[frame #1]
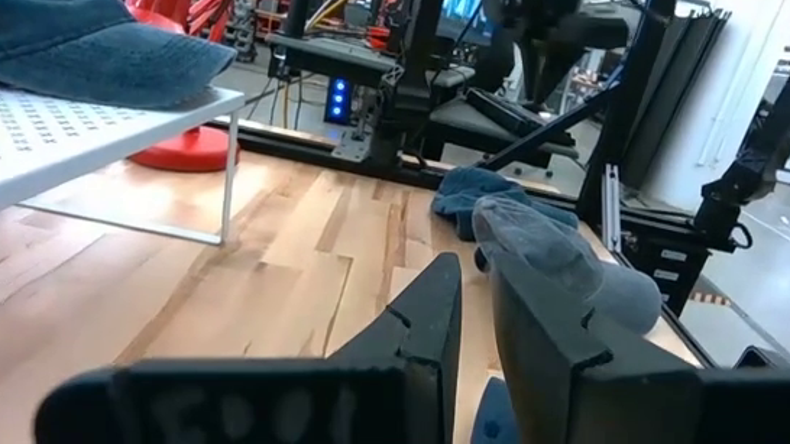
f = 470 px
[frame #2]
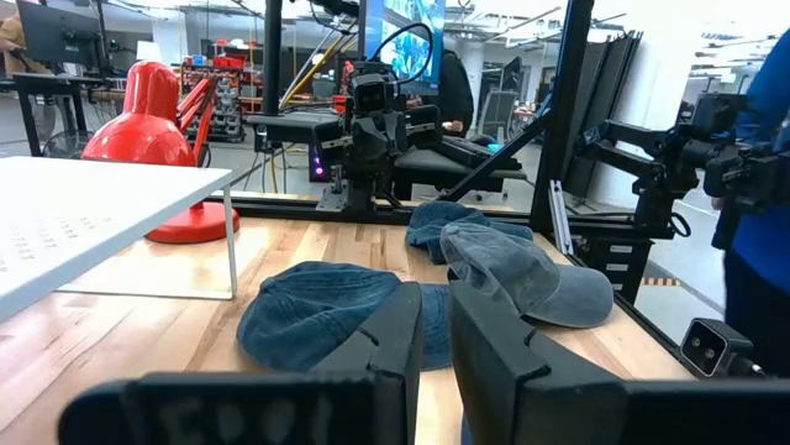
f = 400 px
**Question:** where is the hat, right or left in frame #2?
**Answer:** right

